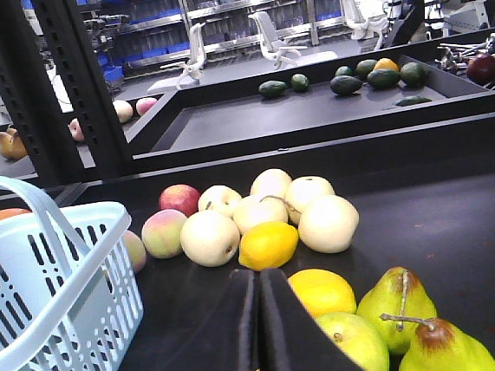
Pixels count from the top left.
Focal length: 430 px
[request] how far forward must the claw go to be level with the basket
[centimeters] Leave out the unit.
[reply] 20.0
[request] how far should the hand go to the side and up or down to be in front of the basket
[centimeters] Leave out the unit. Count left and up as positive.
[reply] 15.8, -14.1
